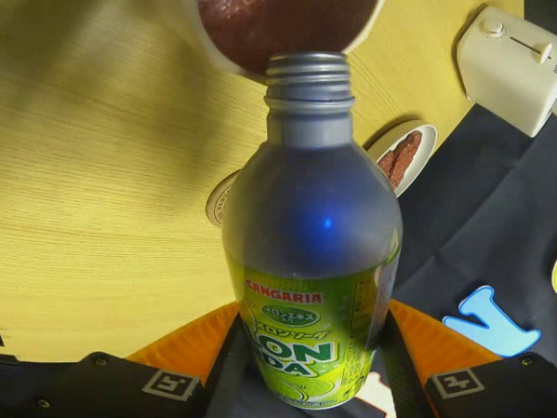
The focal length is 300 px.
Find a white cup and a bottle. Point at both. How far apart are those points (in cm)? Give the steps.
White cup: at (308, 9), depth ≈ 14.3 cm
Bottle: at (312, 214), depth ≈ 8.2 cm
Gap in the image plane ≈ 12.0 cm
Depth gap = 14.3 - 8.2 = 6.1 cm
Distance = √(gap in the image plane² + depth gap²) = √(12.0² + 6.1²) = 13.5 cm
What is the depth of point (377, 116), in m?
0.396
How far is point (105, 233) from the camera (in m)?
0.236
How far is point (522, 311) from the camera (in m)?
0.574
